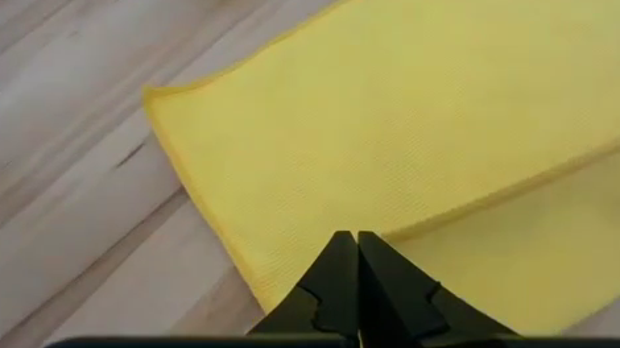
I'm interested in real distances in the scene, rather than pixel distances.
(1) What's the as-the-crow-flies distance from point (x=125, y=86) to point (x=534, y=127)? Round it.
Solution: 24 centimeters.
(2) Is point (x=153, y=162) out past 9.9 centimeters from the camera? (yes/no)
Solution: Yes.
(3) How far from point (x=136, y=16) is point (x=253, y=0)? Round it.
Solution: 8 centimeters.
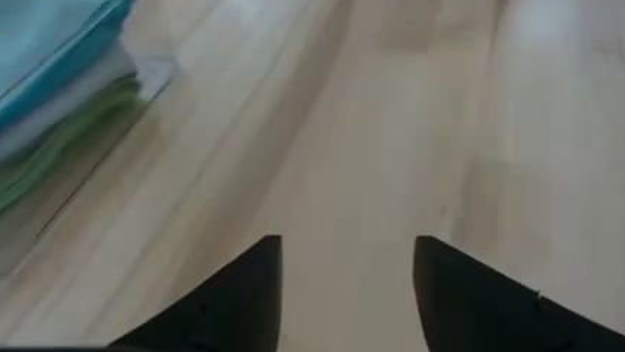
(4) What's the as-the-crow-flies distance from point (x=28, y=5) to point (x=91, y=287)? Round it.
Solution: 20 centimeters.
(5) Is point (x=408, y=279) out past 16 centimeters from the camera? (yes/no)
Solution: Yes.
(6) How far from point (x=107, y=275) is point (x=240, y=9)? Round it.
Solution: 29 centimeters.
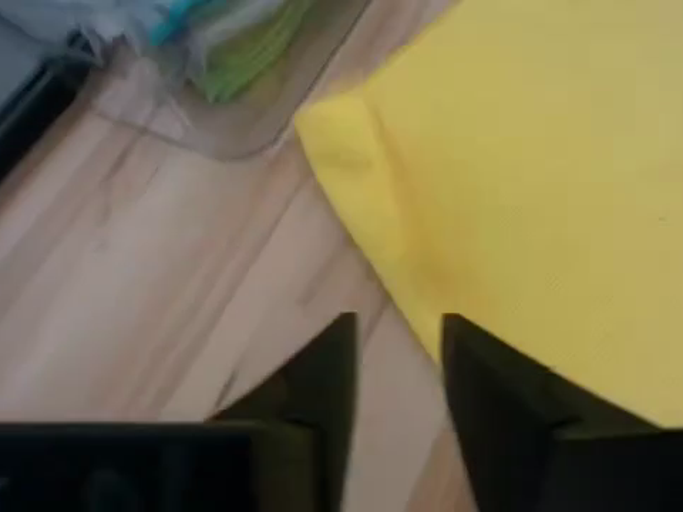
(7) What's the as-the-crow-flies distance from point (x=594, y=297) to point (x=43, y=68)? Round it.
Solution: 36 centimeters.
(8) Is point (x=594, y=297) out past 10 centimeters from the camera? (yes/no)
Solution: Yes.
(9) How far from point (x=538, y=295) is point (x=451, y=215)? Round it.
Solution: 6 centimeters.
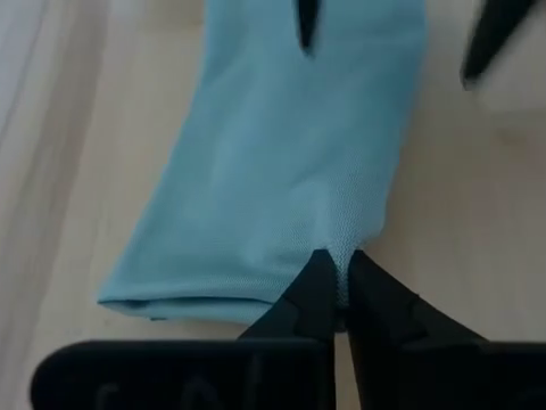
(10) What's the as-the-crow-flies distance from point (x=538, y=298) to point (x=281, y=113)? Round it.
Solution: 13 centimeters.
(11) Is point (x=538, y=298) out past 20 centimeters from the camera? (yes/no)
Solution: No.
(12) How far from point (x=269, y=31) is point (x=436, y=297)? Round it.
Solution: 15 centimeters.
